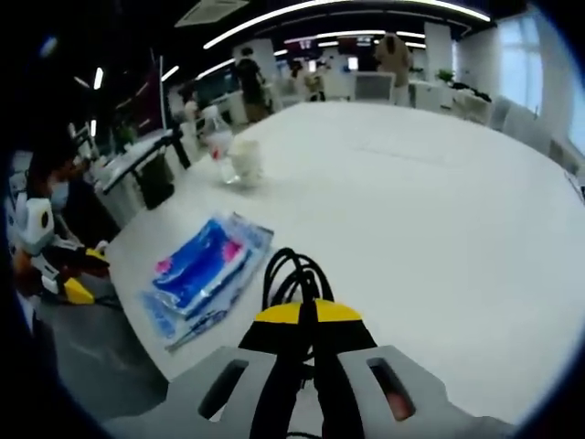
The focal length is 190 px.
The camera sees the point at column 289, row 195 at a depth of 34 cm.
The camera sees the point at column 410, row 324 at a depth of 15 cm.
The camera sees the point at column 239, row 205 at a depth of 34 cm.
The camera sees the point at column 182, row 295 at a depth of 19 cm.
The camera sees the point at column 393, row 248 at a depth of 22 cm.
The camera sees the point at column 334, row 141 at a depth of 49 cm.
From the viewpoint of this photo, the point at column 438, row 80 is 204 cm away.
